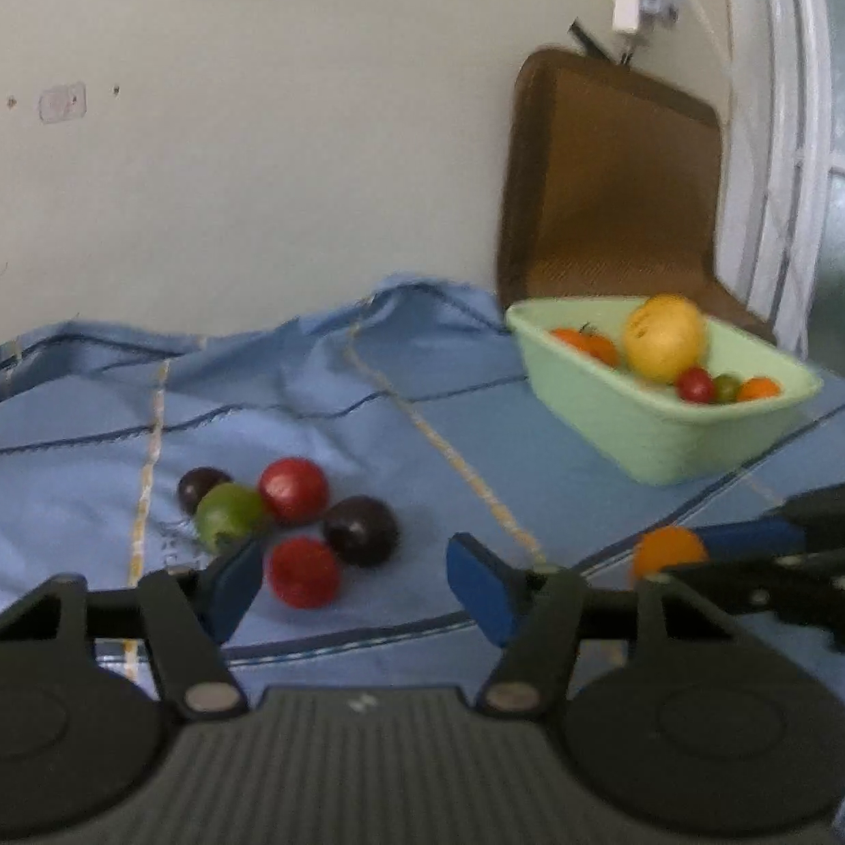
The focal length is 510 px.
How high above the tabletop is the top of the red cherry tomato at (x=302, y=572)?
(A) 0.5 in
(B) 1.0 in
(B)

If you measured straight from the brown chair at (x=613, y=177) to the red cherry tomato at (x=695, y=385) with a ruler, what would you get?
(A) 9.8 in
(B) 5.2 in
(A)

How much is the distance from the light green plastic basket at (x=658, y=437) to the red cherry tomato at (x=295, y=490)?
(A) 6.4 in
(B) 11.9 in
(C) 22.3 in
(A)

